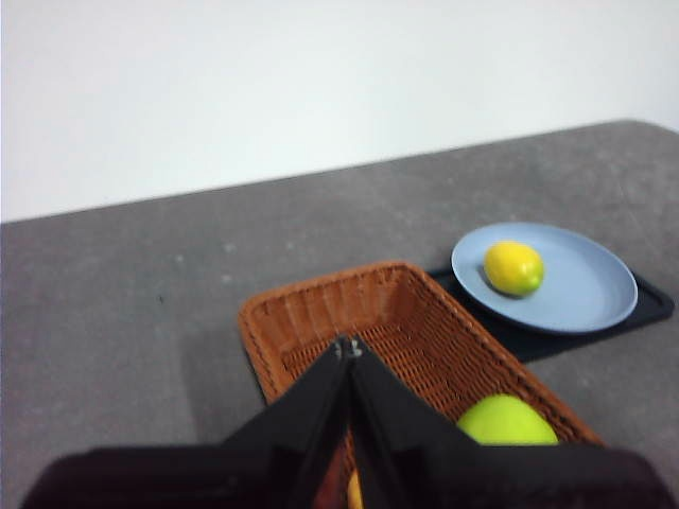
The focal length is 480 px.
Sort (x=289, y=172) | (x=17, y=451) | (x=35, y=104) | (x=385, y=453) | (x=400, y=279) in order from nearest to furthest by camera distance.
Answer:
(x=385, y=453) < (x=17, y=451) < (x=400, y=279) < (x=35, y=104) < (x=289, y=172)

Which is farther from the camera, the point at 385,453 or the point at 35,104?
the point at 35,104

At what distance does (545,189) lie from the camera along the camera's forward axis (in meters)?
0.803

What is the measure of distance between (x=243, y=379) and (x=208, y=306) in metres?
0.125

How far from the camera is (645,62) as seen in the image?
1036mm

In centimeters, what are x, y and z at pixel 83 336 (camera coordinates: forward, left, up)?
(51.6, 28.1, -8.7)

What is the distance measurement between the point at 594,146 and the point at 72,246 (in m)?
0.934

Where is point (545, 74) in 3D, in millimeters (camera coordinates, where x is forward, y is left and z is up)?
(953, -390, 356)

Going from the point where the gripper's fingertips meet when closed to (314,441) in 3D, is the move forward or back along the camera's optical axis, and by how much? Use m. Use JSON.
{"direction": "back", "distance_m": 0.052}

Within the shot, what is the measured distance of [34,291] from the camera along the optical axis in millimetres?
583

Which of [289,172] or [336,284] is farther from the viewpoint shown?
[289,172]

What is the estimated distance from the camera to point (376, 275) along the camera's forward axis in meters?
0.507

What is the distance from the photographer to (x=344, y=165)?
0.891 meters

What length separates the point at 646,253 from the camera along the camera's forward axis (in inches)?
25.06

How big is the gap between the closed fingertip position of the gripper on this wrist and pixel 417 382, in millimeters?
328

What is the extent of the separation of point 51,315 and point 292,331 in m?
0.284

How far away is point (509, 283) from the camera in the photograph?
53.7 cm

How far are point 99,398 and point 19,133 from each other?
435 mm

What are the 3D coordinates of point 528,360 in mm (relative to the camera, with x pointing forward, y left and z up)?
(476, -178, -103)

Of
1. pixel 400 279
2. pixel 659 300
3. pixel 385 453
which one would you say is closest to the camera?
pixel 385 453

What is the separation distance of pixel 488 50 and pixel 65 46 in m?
0.679

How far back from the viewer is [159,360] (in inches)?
19.14

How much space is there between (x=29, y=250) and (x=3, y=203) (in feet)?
0.369

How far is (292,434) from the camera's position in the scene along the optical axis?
82mm

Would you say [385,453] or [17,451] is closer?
[385,453]

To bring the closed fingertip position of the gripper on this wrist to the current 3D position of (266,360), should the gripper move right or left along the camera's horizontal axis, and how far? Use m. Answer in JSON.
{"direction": "left", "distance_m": 0.066}

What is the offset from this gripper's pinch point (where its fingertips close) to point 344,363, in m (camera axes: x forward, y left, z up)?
(-0.020, 0.001, 0.002)
